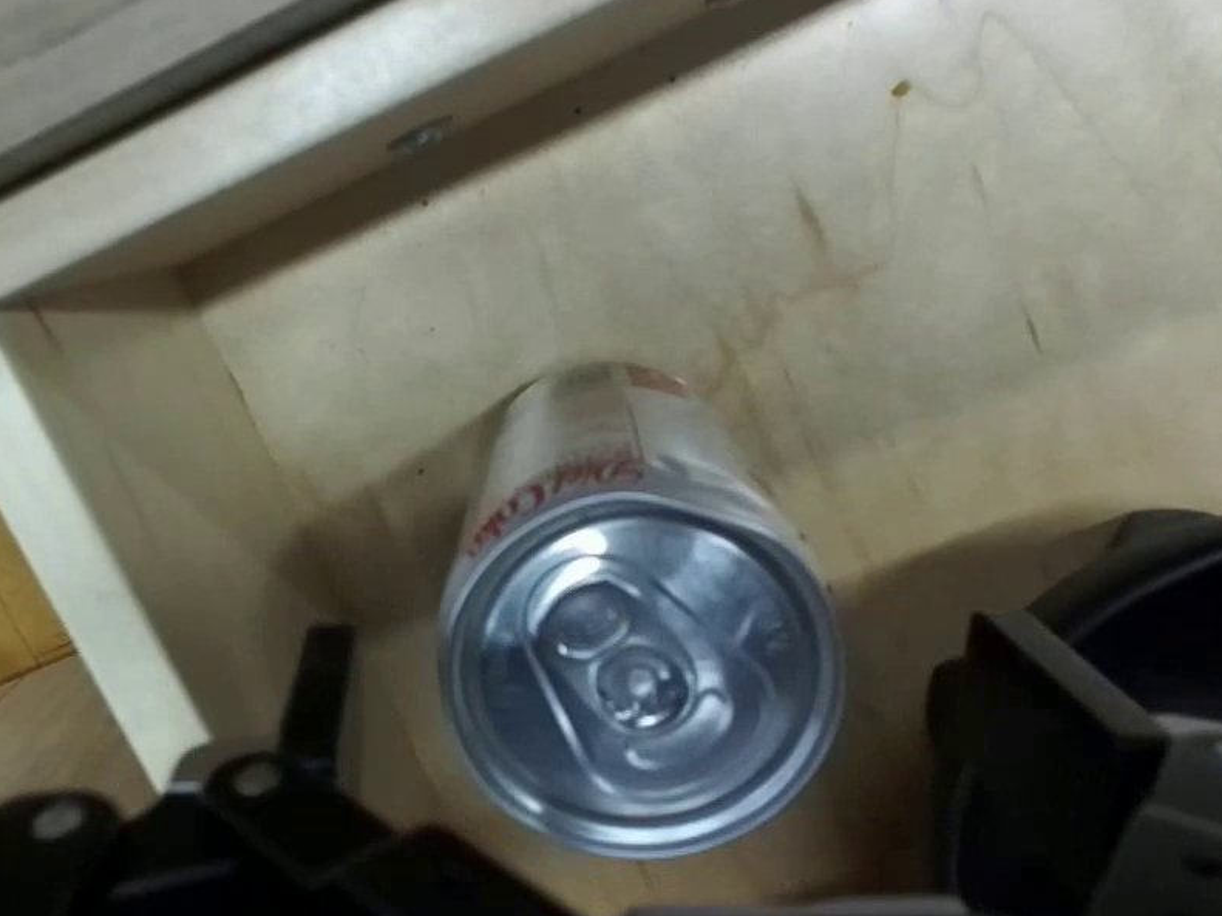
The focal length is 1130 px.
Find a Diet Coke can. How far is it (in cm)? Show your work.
Location: (643, 658)
Opposite edges: (450, 710), (789, 526)
Size in pixels = √((789 − 450)² + (710 − 526)²) = 386 px
Physical size ≈ 5.1 cm
Distance = focal length × physical size / size in pixels = 1130 × 5.1 / 386 = 14.9 cm
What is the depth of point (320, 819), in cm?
10.9
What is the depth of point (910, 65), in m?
0.217
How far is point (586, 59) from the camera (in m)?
0.191
